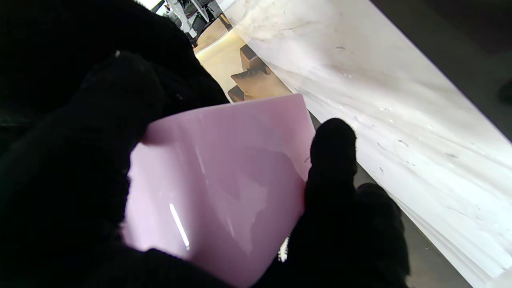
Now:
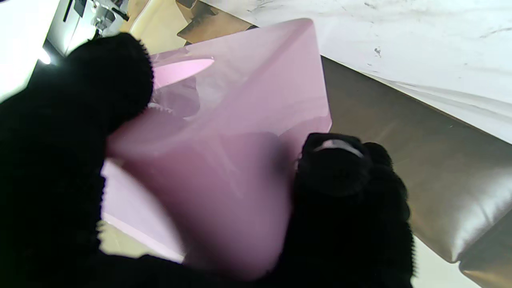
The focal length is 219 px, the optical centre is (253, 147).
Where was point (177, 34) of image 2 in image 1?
[231, 76]
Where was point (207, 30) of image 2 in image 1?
[256, 83]
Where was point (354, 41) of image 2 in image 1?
[366, 153]
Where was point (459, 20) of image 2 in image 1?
[432, 189]
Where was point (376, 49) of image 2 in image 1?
[380, 168]
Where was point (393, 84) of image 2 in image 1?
[389, 193]
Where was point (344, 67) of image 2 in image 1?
[355, 161]
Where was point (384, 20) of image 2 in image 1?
[388, 158]
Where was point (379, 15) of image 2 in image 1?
[385, 153]
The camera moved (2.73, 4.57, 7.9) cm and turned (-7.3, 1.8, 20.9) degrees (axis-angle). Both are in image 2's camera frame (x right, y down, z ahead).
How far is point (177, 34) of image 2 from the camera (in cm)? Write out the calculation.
Match in image 1: (231, 76)
Lens distortion: small
Without the rotation = (231, 76) rotated by (7.3, -1.8, -20.9) degrees = (192, 59)
Shift in y = 59 - 34 = 25 px
Pixels from centre = 59 - 147 = -88 px
Depth = (focal length * move down - pixels from centre * move ahead) / shift = (219 * 4.57 - (-88) * 7.9) / 25 = (1000.83 - (-695.2)) / 25 = 1696.03 / 25 = 67.8 cm
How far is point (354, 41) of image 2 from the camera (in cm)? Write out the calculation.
Match in image 1: (366, 153)
Lens distortion: small
Without the rotation = (366, 153) rotated by (7.3, -1.8, -20.9) degrees = (349, 86)
Shift in y = 86 - 41 = 45 px
Pixels from centre = 86 - 147 = -61 px
Depth = (focal length * move down - pixels from centre * move ahead) / shift = (219 * 4.57 - (-61) * 7.9) / 45 = (1000.83 - (-481.9)) / 45 = 1482.73 / 45 = 32.9 cm
